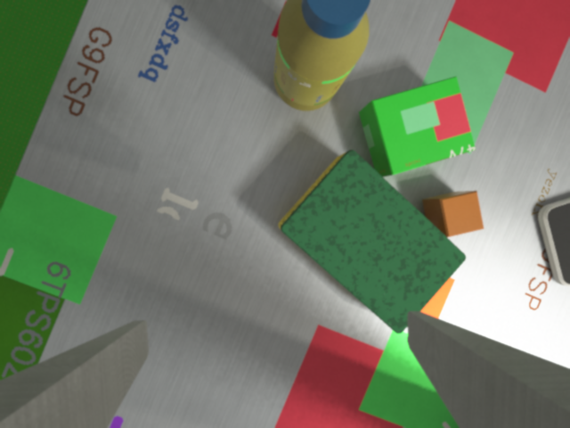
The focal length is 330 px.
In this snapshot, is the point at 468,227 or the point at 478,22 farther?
the point at 478,22

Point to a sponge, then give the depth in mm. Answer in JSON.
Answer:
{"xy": [371, 240], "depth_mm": 226}

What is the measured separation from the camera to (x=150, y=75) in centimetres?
24.6

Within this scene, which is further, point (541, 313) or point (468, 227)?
point (541, 313)

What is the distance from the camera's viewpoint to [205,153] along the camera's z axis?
251 mm

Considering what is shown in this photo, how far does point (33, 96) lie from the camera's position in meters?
0.934

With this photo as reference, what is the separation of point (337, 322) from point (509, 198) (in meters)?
0.171

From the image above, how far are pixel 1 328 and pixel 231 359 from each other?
16.9cm

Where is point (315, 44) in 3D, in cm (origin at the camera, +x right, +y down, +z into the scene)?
(1.5, -8.5, 16.7)

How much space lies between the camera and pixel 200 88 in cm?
24.9

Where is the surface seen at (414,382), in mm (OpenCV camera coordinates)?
(105, 136, 270)

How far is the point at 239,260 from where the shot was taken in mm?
256

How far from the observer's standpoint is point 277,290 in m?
0.259

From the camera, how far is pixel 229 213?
0.832 ft

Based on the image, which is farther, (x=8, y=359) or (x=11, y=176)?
(x=11, y=176)

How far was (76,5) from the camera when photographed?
93.3cm

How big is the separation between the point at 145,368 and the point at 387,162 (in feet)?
0.770

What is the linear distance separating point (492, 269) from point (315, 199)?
6.51 inches

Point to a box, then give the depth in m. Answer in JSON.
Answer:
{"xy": [417, 127], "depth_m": 0.230}

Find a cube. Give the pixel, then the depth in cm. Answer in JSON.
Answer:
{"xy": [454, 212], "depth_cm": 23.7}

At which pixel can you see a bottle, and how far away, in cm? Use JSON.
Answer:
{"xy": [318, 49], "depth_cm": 16.9}
